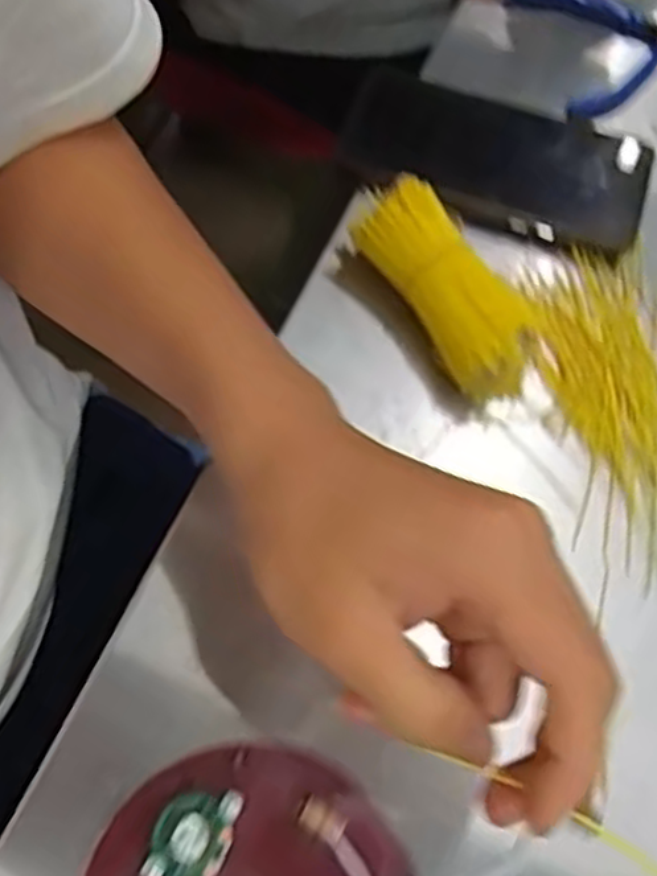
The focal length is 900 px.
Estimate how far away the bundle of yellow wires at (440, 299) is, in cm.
43.8
